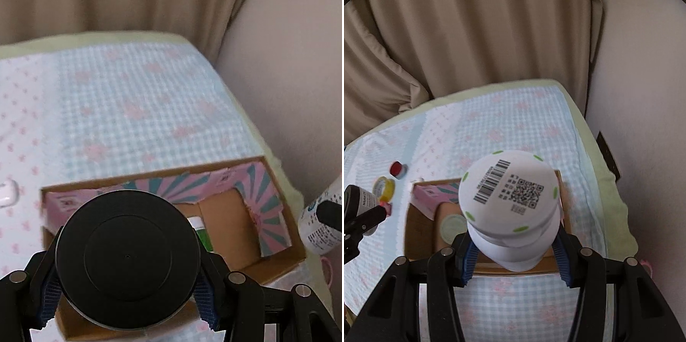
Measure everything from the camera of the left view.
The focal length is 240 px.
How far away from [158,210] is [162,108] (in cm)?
35.4

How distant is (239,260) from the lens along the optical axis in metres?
0.305

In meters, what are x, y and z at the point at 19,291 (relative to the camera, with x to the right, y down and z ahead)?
(-0.049, 0.041, 0.060)

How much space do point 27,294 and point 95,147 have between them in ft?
1.000

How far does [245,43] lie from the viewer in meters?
0.661

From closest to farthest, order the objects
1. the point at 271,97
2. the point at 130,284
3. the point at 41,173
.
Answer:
the point at 130,284
the point at 41,173
the point at 271,97

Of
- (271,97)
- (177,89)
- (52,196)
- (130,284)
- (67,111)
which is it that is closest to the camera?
(130,284)

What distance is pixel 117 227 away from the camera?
0.291 feet

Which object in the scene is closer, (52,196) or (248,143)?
(52,196)

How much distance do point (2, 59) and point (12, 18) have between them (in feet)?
0.472

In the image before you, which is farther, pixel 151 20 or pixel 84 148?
pixel 151 20

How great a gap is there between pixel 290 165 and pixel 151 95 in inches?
17.43

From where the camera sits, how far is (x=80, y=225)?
0.087m

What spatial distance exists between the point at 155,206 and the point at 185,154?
285 mm

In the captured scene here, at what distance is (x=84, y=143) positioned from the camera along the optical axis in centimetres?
34.9

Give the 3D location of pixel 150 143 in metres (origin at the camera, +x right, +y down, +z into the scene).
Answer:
(-0.032, -0.045, 0.375)

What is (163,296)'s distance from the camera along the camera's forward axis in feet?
0.257

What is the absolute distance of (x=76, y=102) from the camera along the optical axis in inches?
15.41

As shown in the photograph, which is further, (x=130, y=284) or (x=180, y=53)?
(x=180, y=53)

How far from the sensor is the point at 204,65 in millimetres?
539

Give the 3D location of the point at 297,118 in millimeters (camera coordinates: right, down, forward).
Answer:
(349, -141, 568)

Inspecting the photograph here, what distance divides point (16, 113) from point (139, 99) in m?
0.230

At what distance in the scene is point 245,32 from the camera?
2.114 feet
